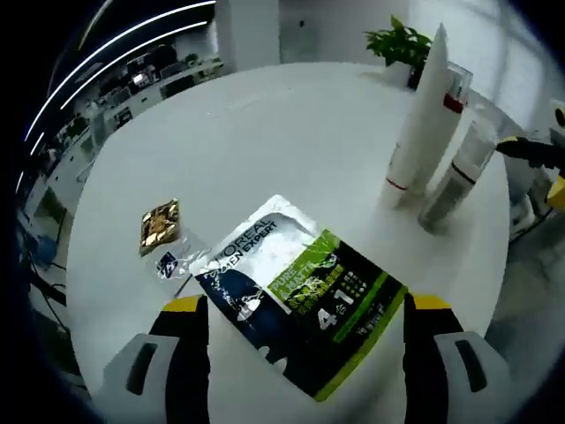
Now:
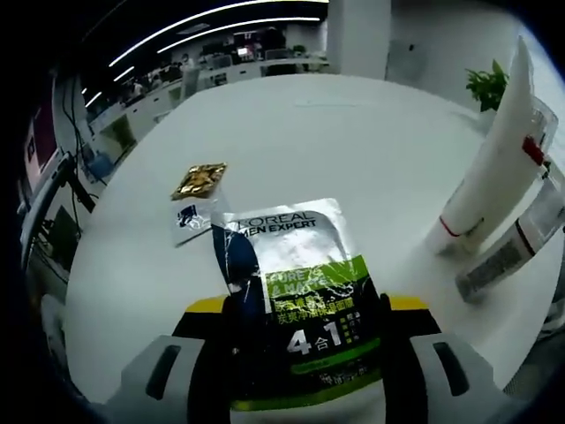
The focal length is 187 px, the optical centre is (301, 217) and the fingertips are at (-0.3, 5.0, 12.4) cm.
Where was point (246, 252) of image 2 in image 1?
[239, 279]
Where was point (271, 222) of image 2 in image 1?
[241, 243]
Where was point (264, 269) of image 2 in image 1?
[263, 284]
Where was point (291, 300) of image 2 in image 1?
[298, 293]
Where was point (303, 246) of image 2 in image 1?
[279, 248]
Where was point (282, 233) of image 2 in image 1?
[257, 247]
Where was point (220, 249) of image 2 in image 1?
[213, 293]
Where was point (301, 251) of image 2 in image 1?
[280, 252]
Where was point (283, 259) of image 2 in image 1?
[272, 266]
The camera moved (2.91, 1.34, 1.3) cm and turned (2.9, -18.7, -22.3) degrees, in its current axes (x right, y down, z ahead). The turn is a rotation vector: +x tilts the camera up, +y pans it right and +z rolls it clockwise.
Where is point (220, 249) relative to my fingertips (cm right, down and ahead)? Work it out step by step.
Match in image 1: (213, 293)
Lens distortion: too large to triangulate
Depth by eye: about 14.3 cm
Right of the camera: about -6.7 cm
Down from the camera: about 2.6 cm
From the fingertips = (right, down, depth) - fingertips = (-6.7, 2.6, 14.3) - (-0.3, 5.0, 12.4) = (-6.4, -2.4, 1.9) cm
Between the fingers? no
